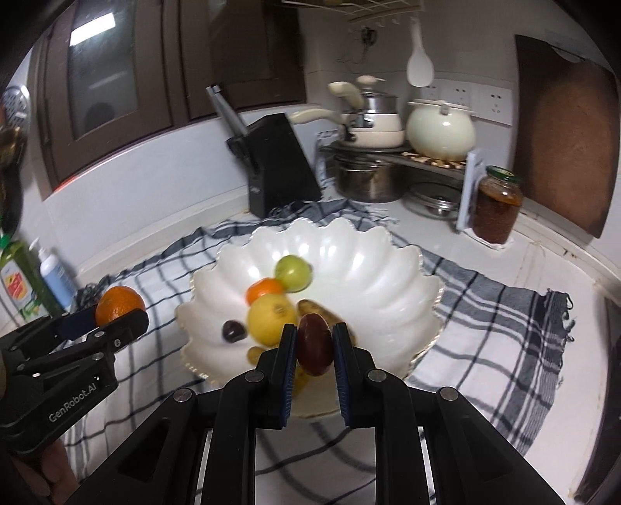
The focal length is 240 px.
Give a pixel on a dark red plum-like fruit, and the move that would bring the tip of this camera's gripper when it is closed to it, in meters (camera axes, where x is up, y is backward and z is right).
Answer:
(315,345), offset (0.000, 0.021, 0.000)

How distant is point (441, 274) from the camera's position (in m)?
0.31

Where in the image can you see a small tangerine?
(264,291)

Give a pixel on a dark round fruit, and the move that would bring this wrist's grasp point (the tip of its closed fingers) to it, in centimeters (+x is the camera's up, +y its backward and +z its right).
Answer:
(234, 330), offset (-3.5, -12.3, -9.1)

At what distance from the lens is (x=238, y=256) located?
328 mm

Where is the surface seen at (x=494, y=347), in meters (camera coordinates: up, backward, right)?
(-0.096, -0.216, 0.216)

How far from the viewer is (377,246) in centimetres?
31.7

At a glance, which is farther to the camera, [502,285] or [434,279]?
[502,285]

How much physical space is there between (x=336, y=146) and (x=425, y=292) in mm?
463

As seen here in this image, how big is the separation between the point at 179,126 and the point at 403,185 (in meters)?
0.58

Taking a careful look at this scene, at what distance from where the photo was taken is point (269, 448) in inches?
6.68

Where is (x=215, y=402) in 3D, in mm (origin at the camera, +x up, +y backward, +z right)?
(-44, -65, -32)

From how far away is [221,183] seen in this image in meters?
0.53

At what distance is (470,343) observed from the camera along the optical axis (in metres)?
0.23

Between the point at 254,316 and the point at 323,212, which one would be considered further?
the point at 323,212

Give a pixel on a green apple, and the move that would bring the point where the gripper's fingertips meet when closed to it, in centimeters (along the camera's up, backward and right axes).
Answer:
[294,272], offset (3.0, -16.9, -2.6)

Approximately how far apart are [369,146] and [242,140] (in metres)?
0.28

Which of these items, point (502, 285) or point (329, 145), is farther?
point (329, 145)

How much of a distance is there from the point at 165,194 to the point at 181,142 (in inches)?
4.90

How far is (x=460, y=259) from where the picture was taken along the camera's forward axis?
1.200 feet

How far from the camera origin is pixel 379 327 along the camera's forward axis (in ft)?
0.86

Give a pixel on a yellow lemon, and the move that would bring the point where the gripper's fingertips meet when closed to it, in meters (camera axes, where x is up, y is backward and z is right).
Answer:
(272, 319), offset (-0.012, -0.090, -0.040)
